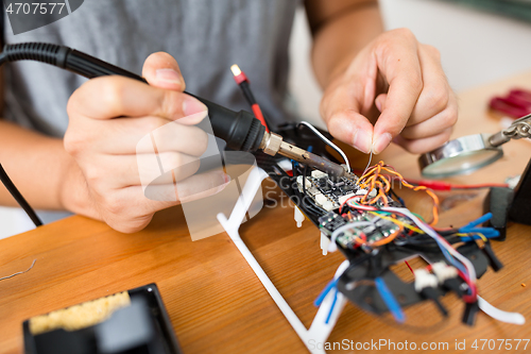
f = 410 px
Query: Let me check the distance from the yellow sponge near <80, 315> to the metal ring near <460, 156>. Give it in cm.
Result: approx. 28.5cm
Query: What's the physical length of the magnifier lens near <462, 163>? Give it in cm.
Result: approx. 6.6cm
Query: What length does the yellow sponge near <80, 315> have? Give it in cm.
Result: approx. 4.8cm
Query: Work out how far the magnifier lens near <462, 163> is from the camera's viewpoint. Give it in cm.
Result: approx. 33.7cm
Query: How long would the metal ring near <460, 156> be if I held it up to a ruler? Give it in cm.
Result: approx. 6.4cm
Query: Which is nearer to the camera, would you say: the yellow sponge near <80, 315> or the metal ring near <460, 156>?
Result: the yellow sponge
